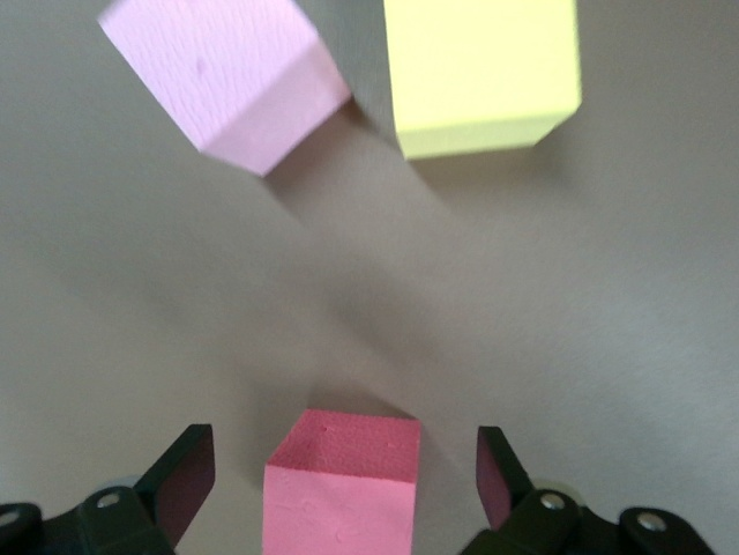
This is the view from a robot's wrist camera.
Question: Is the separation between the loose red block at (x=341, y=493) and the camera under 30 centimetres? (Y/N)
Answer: Y

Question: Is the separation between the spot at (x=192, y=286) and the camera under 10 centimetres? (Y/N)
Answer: N

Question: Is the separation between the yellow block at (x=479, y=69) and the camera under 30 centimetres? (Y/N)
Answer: Y

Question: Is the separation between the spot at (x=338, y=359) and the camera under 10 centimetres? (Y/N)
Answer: N

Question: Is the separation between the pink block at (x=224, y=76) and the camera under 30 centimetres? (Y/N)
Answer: Y

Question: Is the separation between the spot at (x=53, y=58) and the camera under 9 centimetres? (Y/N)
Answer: N

